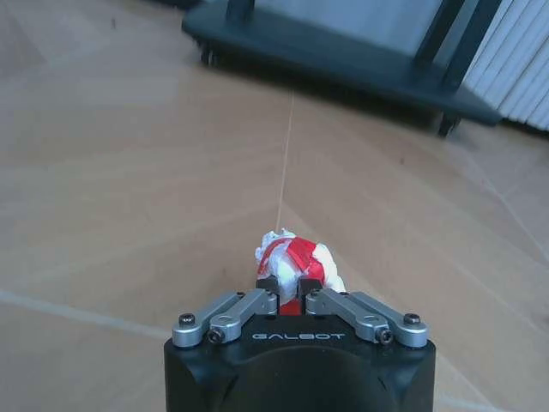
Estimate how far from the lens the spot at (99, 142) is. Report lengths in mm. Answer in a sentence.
The depth of the spot at (99, 142) is 384 millimetres.
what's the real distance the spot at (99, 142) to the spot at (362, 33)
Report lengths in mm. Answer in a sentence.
The distance from the spot at (99, 142) to the spot at (362, 33) is 783 millimetres.
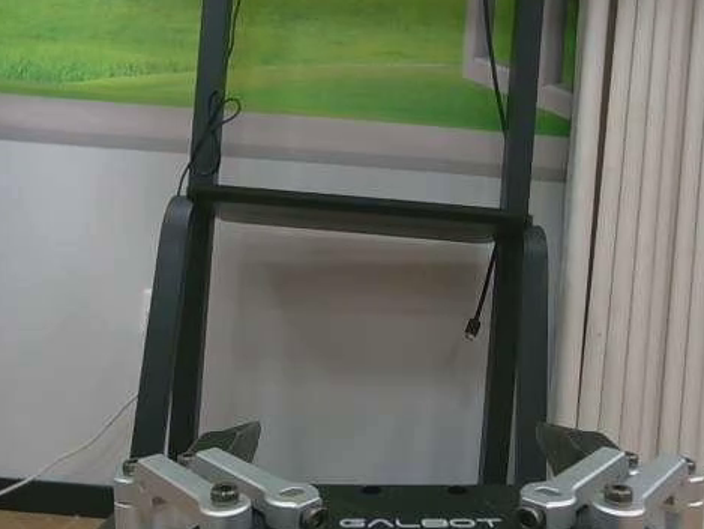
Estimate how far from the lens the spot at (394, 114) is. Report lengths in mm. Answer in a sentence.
The depth of the spot at (394, 114) is 1102 millimetres.
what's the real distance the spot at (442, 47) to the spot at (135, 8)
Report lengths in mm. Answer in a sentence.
The distance from the spot at (442, 47) to the spot at (135, 8) is 572 millimetres.
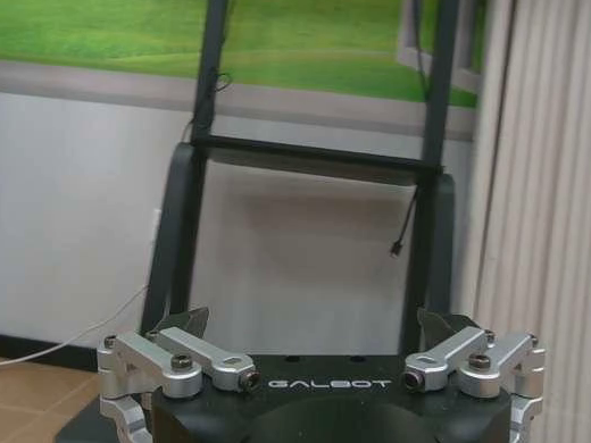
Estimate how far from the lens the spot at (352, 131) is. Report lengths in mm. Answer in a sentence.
The depth of the spot at (352, 131) is 1101 millimetres.
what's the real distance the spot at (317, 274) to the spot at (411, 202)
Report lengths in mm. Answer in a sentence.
The distance from the spot at (317, 274) to the spot at (411, 202) is 290 millimetres.
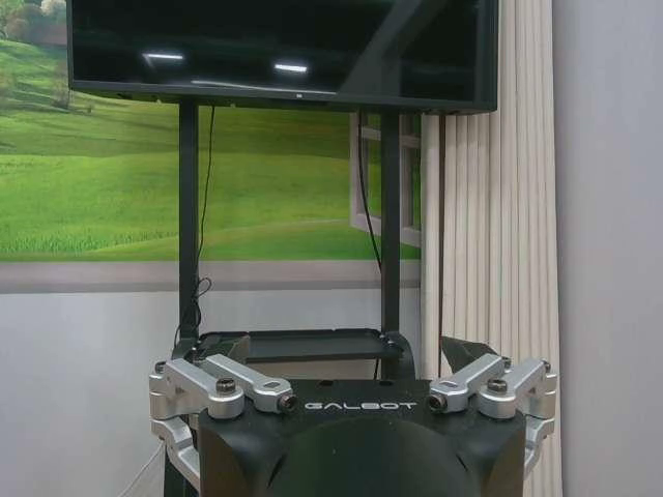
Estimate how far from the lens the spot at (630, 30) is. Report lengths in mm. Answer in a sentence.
The depth of the spot at (630, 30) is 896 millimetres.
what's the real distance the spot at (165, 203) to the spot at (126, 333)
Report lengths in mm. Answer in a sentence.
The distance from the spot at (165, 203) to the spot at (126, 333) is 376 millimetres.
